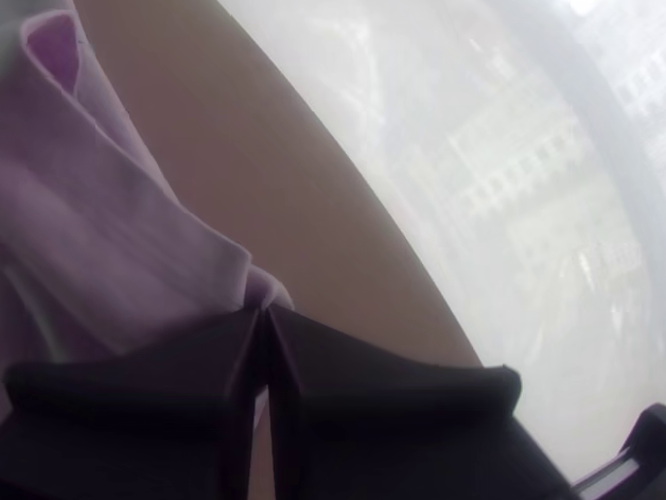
Prompt: How far away from the viewer does the spot at pixel [563, 213] sit?
Response: ~381 millimetres

Prompt: Which is farther away in this picture, the spot at pixel [295, 201] or the spot at pixel [571, 174]?
Response: The spot at pixel [571, 174]

Prompt: The spot at pixel [346, 151] to the spot at pixel [511, 59], how far?
Response: ~250 millimetres

